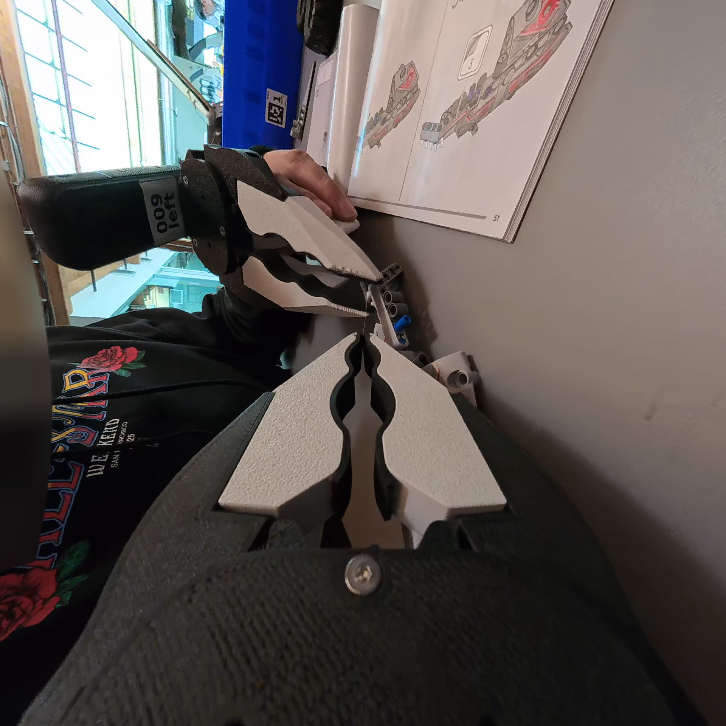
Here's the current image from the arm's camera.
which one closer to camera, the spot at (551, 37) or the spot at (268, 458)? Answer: spot at (268, 458)
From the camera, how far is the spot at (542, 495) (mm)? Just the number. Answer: 66
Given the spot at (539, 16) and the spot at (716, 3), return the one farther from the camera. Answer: spot at (539, 16)
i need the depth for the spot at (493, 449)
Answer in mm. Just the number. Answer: 77
